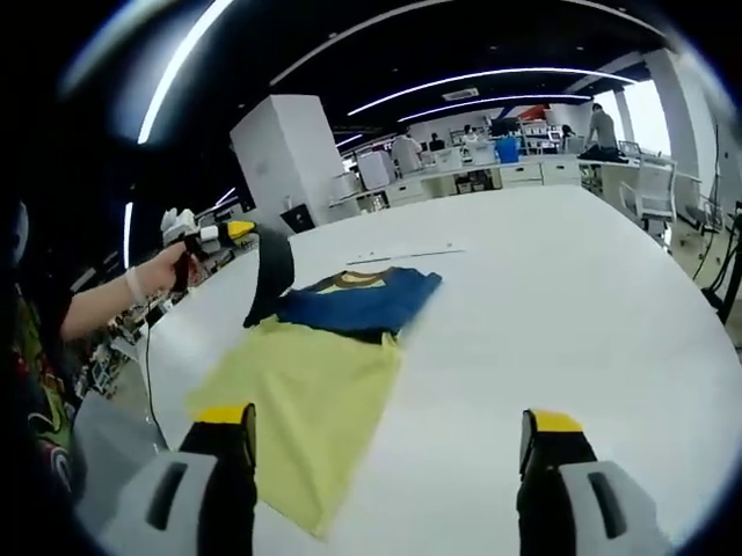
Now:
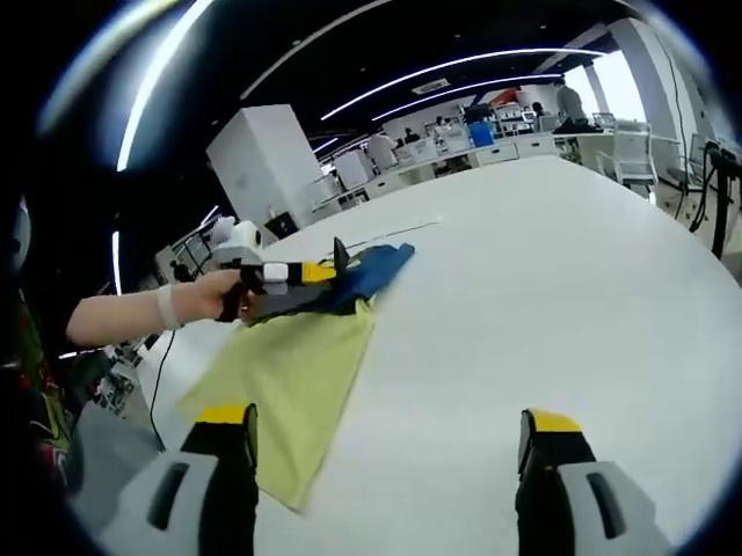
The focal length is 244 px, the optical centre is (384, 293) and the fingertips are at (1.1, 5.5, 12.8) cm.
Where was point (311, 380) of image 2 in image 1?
[333, 408]
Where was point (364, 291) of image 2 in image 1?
[391, 324]
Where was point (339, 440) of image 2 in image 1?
[362, 476]
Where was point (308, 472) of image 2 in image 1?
[331, 505]
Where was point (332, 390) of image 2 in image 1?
[355, 424]
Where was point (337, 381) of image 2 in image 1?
[362, 415]
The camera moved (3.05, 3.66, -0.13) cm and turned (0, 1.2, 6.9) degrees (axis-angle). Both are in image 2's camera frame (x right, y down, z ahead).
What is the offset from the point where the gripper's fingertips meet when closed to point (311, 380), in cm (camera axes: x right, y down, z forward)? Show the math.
Match in image 1: (333, 408)
Lens distortion: too large to triangulate
Depth ≈ 21.9 cm
Right of the camera ≈ -7.1 cm
Down from the camera ≈ 8.5 cm
Offset = (right, down, depth) − fingertips = (-7.1, 8.5, 21.9) − (1.1, 5.5, 12.8) = (-8.2, 3.0, 9.1) cm
If I closed now, would that point be between the fingertips? no
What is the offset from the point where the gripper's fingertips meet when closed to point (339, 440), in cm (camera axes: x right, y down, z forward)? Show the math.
Match in image 1: (362, 476)
Lens distortion: too large to triangulate
Depth ≈ 15.3 cm
Right of the camera ≈ -3.3 cm
Down from the camera ≈ 10.8 cm
Offset = (right, down, depth) − fingertips = (-3.3, 10.8, 15.3) − (1.1, 5.5, 12.8) = (-4.4, 5.3, 2.5) cm
If I closed now, would that point be between the fingertips? no
